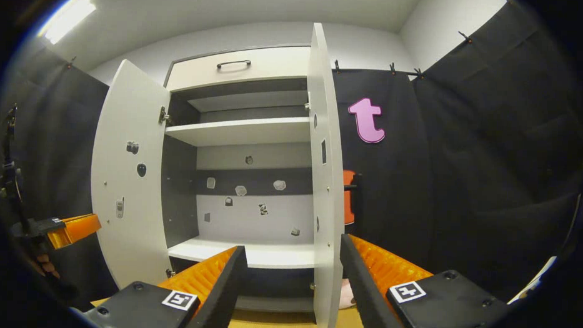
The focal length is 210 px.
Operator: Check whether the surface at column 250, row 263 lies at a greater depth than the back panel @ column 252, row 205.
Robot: no
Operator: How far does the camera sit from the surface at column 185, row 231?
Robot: 642 mm
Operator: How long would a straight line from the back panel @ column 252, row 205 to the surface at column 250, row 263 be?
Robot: 311 mm
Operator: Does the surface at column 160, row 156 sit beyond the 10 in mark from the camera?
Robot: yes
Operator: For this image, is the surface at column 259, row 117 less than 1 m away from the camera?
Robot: yes
